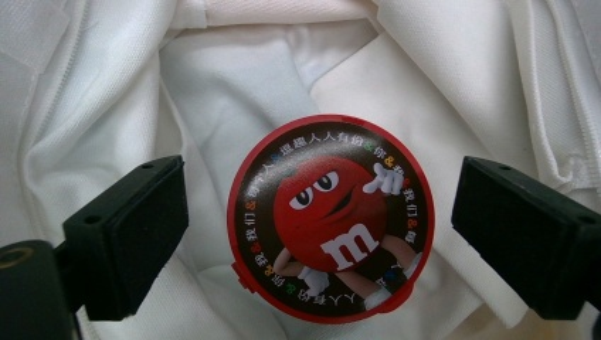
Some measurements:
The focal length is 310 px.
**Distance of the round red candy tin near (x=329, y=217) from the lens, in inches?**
about 3.6 inches

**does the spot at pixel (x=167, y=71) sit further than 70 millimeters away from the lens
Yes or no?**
yes

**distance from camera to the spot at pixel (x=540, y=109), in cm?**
about 12.2 centimeters

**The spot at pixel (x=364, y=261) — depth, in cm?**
about 9.2 centimeters

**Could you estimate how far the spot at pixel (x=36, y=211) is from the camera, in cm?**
about 11.2 centimeters

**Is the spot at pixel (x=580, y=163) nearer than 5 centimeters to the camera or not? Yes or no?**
no

